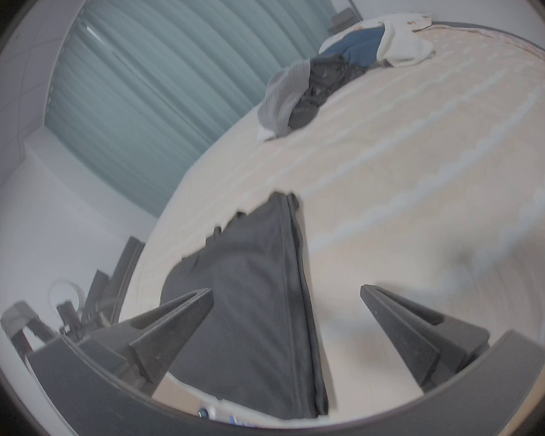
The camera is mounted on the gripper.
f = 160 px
depth from camera for the spot at pixel [420, 248]
Answer in centimeters. Round it. Write numbers in words.
=> Nine centimetres
How far away does the spot at pixel [290, 195] sit from the point where this was shot in centimeters? Round it. Write numbers in words.
=> Nineteen centimetres
Quick check: how far is the spot at pixel [141, 275] from the spot at pixel [216, 90] in centimeters? Round it. Write numbers in words.
=> One hundred fifty centimetres
Which is nearest the camera out of the spot at pixel [399, 235] and the spot at pixel [417, 126]?
=> The spot at pixel [399, 235]
Say the depth of the spot at pixel [310, 205]. Answer in centimeters. Round it. Write numbers in words.
=> Nineteen centimetres
Which object has the greater depth, the spot at pixel [141, 275] or the spot at pixel [216, 90]?
=> The spot at pixel [216, 90]
Distance from the spot at pixel [399, 235] to the spot at pixel [290, 195] in centimeters? Round it. Write numbers in words.
=> Thirteen centimetres
